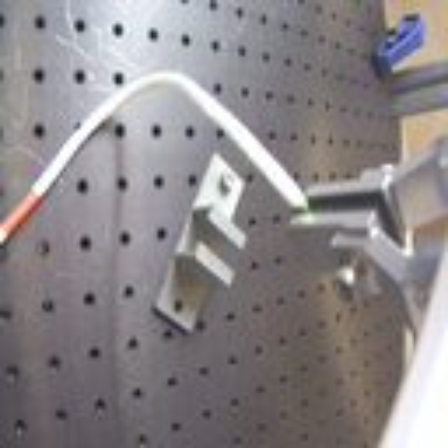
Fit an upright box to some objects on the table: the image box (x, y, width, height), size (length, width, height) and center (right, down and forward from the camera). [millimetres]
- metal bracket: [154, 154, 91, 178]; [87, 30, 28]; [-8, 8, 232] mm

